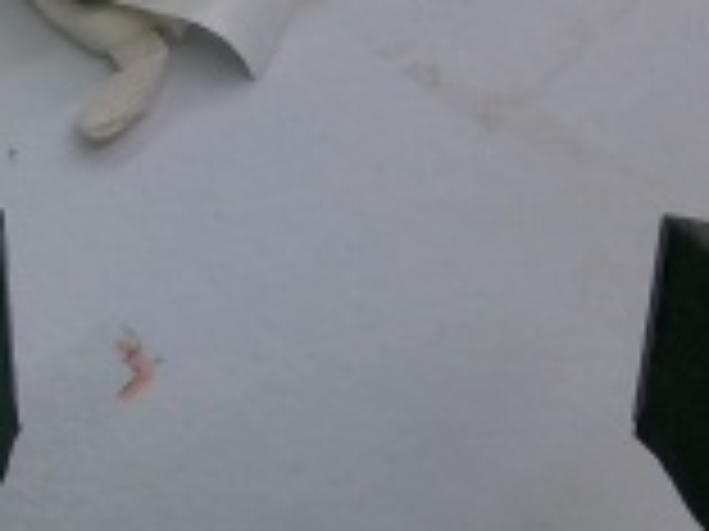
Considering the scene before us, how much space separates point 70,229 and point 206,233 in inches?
1.00

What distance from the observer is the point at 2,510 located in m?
0.148

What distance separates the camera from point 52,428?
15.7 cm

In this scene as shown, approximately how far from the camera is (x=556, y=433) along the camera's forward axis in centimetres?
17.1

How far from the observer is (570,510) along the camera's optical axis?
0.535 ft

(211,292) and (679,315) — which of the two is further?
(211,292)

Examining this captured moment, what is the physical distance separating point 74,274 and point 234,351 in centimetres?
3.3

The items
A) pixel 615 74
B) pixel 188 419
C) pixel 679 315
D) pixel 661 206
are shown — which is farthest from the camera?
pixel 615 74

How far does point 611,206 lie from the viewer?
0.202 meters

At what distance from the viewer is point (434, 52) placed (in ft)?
0.725

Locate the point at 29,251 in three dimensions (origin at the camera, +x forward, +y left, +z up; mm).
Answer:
(176, 60, 2)

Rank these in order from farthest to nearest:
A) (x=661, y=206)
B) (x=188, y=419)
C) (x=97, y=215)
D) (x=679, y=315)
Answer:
(x=661, y=206) > (x=97, y=215) > (x=188, y=419) > (x=679, y=315)

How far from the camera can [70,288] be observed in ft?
0.565

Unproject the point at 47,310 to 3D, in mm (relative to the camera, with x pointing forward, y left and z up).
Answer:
(169, 54, -8)

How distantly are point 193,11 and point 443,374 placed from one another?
0.091m

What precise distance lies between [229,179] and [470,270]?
0.161 feet

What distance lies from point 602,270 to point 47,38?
0.124 metres

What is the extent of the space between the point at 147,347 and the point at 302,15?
3.65 inches

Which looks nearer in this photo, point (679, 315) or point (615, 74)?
point (679, 315)

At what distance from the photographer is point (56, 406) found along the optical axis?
0.522ft

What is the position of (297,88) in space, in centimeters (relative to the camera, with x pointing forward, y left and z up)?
(20.9, 1.3, 3.8)

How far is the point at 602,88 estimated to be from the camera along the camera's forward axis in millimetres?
221
